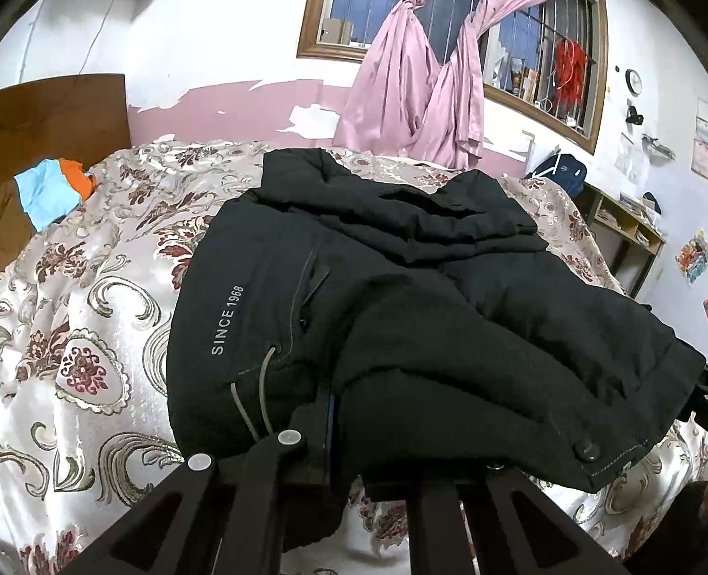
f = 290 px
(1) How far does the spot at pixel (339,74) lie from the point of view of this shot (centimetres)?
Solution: 110.1cm
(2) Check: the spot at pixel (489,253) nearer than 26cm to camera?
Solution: no
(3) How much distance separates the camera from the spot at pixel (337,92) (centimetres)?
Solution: 115.5cm
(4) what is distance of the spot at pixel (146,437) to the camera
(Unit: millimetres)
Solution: 148mm
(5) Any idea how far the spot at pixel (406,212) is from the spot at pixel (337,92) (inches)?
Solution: 44.3in
